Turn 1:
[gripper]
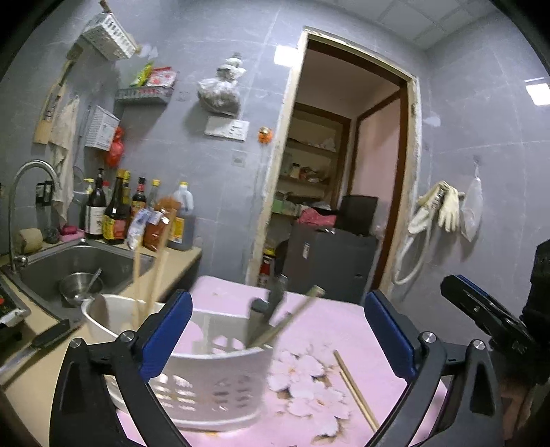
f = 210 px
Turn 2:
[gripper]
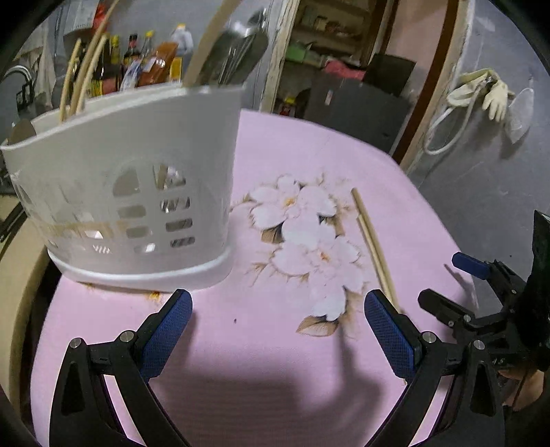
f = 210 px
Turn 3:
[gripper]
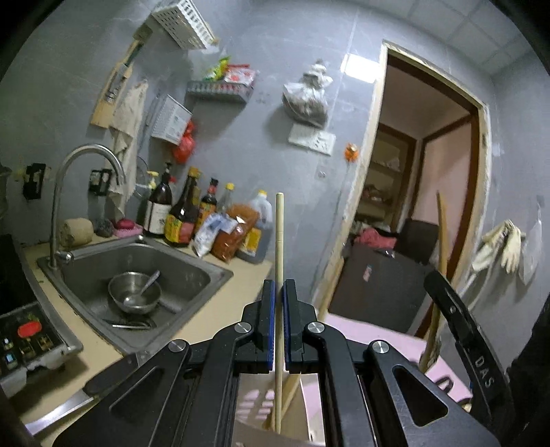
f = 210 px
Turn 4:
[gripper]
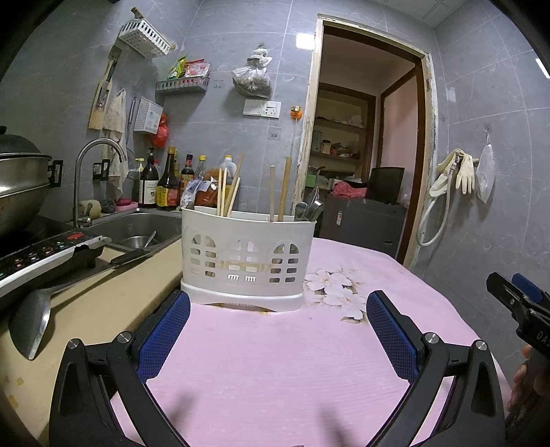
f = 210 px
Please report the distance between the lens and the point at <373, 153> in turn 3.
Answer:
77.3 in
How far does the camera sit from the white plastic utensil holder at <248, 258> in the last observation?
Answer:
10.4 in
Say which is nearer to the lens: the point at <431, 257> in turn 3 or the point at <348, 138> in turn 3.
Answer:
the point at <348, 138> in turn 3
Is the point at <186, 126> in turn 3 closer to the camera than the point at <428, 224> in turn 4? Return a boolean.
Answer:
true
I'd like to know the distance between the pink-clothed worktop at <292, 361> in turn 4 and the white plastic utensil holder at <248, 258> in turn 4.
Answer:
5.4 in
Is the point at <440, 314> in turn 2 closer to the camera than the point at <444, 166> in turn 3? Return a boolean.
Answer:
true
